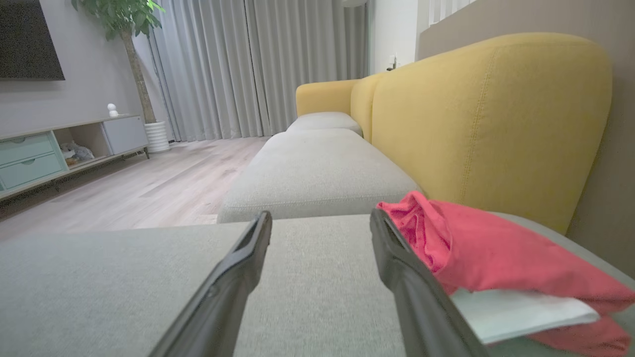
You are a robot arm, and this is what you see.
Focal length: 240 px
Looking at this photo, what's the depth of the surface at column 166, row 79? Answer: 3.43 m
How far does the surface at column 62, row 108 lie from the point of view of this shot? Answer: 2.10 m
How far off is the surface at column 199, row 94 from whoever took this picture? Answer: 3.50 m
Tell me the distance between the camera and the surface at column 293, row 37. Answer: 3.20 m
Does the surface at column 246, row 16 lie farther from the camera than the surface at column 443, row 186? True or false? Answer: true
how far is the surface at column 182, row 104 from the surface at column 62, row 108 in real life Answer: 1.60 m
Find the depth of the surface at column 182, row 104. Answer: 3.56 m
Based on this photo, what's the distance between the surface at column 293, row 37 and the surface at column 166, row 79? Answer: 1.89 m
